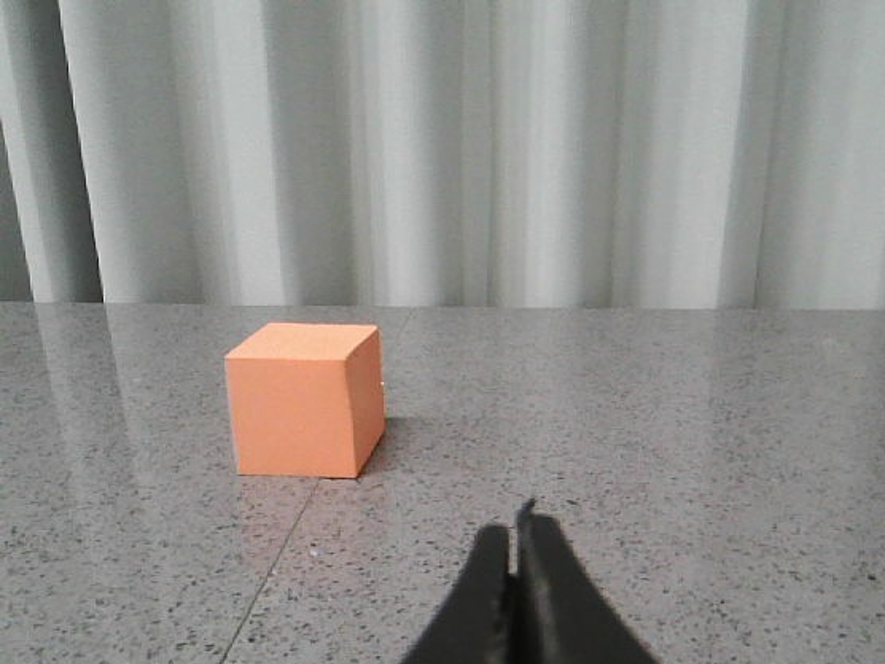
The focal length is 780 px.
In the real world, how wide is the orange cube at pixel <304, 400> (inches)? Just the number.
3.2
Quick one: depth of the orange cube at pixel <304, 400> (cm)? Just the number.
37.9
